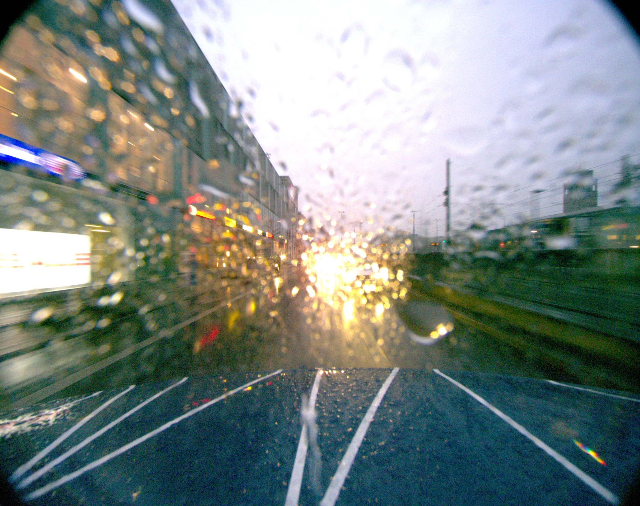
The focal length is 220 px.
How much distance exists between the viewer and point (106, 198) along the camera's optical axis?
5911 mm

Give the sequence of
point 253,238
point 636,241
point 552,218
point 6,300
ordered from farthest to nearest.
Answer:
1. point 552,218
2. point 253,238
3. point 636,241
4. point 6,300

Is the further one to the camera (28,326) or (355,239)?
(355,239)

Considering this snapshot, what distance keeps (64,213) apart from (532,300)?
54.4 ft

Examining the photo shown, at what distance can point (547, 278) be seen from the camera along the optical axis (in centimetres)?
1082

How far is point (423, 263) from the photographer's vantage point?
829cm

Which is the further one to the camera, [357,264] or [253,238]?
[253,238]

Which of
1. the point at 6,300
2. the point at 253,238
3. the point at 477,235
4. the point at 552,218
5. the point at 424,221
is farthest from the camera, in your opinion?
the point at 552,218

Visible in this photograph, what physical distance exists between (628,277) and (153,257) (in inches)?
858

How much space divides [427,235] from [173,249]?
2378cm

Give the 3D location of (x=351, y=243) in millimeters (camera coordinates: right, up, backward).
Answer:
(1365, 549, -9976)

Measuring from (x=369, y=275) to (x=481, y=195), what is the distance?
454 inches

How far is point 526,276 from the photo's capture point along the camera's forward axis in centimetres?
1212

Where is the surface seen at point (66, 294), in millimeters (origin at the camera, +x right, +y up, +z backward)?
(-9628, -1465, -8496)

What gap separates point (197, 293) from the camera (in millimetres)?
10238

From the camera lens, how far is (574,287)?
831 cm

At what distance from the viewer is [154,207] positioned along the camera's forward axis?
41.8ft

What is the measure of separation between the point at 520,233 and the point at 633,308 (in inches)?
325

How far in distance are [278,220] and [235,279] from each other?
30300 millimetres

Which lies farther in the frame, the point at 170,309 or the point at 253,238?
the point at 253,238

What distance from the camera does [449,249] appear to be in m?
20.2

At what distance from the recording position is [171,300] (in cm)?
855

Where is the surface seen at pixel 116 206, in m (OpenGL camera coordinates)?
(-5.38, 1.29, -5.90)
